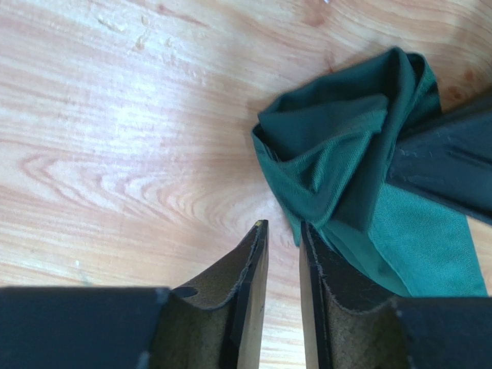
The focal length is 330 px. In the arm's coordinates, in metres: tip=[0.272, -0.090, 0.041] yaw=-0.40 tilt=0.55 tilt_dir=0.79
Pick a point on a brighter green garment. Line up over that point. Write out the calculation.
Brighter green garment: at (325, 131)
Going straight down, the gripper lands at: (271, 200)
Error right in the image ≈ 0.024 m
Error up in the image ≈ 0.039 m
Image right, in the arm's axes = (cos(yaw), sin(yaw)) = (cos(-0.40), sin(-0.40)) = (0.921, -0.389)
Image up, in the arm's axes = (-sin(yaw), cos(yaw)) = (0.389, 0.921)
Move = error right × image right + error up × image up = 0.024 × (0.921, -0.389) + 0.039 × (0.389, 0.921) = (0.037, 0.027) m
Target = tip + move = (0.272, -0.090) + (0.037, 0.027) = (0.309, -0.063) m
Length of the move = √(0.037² + 0.027²) = 0.046 m
Already lined up (within 0.02 m)? 0.046 ≥ 0.02, so no
